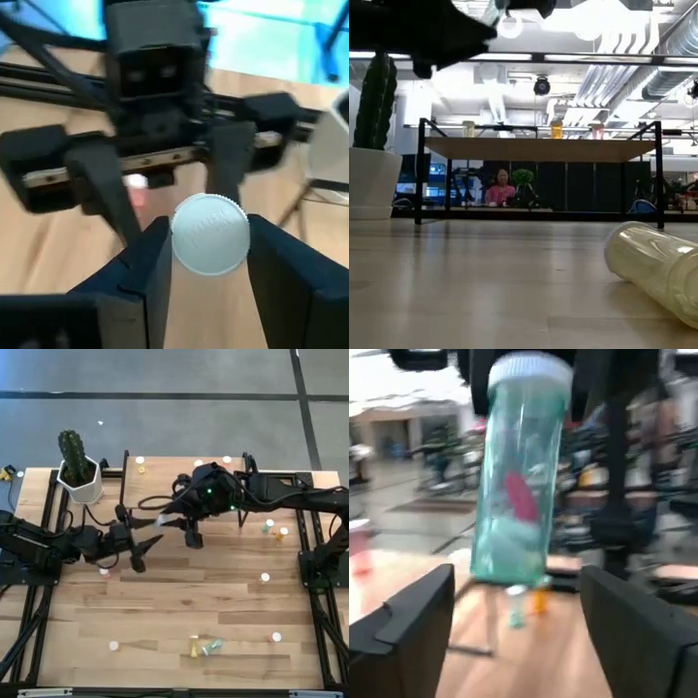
What depth does the camera see the green medicine bottle near (521, 492) at? (Unit: cm) Leave out the unit.
10.4
farther from camera: point (517, 514) or point (440, 516)?
point (440, 516)
Check if point (526, 361) is closer to camera than point (575, 662). Yes or no?
Yes.
Give the depth of point (611, 646) relative to the camera. (Unit: cm) Leave out the unit.
8.8
